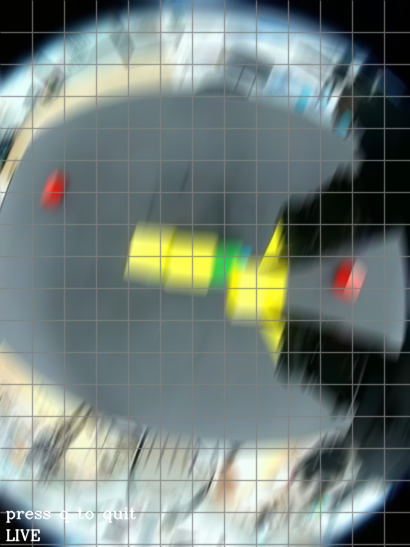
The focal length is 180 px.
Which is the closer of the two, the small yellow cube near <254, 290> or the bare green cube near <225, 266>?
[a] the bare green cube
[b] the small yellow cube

[b] the small yellow cube

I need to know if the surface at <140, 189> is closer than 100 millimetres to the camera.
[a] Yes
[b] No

[b] No

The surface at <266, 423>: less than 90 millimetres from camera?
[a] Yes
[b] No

[b] No

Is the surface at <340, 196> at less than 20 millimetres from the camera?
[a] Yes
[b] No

[b] No

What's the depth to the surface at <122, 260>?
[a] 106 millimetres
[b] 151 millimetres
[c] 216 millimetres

[c] 216 millimetres

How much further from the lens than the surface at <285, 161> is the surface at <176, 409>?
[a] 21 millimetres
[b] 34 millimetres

[b] 34 millimetres

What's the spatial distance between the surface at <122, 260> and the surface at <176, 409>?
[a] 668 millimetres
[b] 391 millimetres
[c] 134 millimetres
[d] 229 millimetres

[d] 229 millimetres

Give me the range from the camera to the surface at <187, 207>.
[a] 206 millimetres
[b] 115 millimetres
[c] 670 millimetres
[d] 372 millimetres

[a] 206 millimetres

